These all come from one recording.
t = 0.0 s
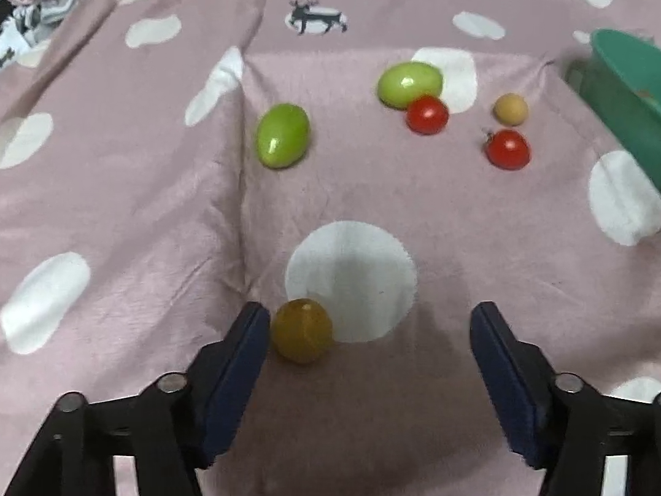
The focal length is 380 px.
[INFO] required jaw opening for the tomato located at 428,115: 3.1cm
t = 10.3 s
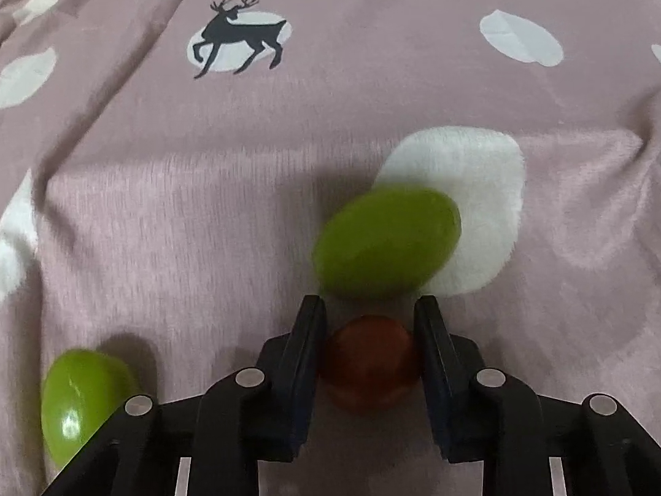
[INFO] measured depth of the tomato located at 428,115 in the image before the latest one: 25.8cm
